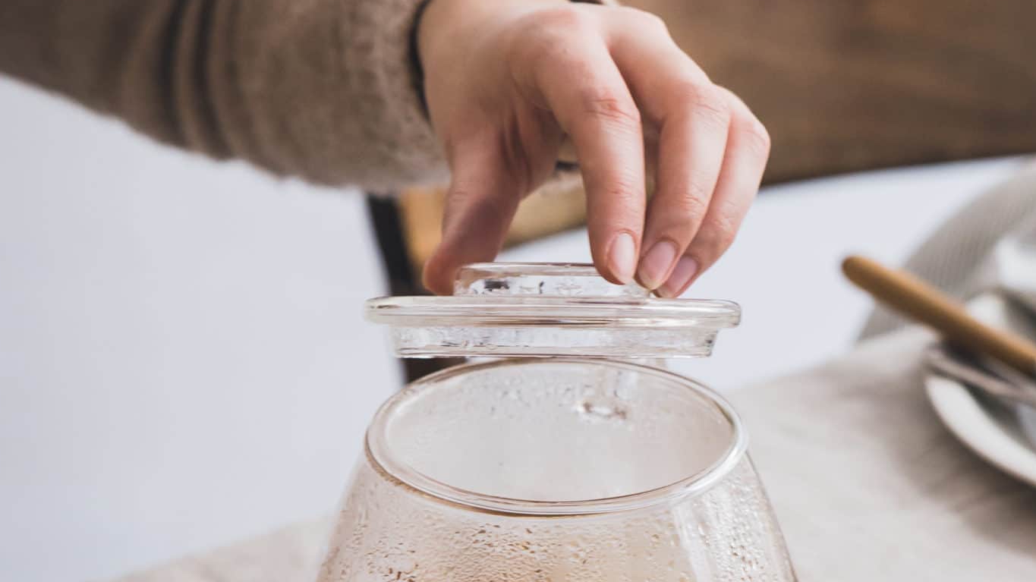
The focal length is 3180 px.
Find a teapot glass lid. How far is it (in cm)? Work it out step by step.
Pixel: (551, 315)
Edges: (369, 310), (738, 320)
Size in the image = sqrt((738 - 369)^2 + (320 - 310)^2) = 369 px
Physical size: about 9.3 cm
Distance = focal length * physical size / size in the image = 3180 * 9.3 / 369 = 80.1 cm
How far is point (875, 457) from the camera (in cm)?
108.8
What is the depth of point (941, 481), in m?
1.070
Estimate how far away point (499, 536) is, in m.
0.785
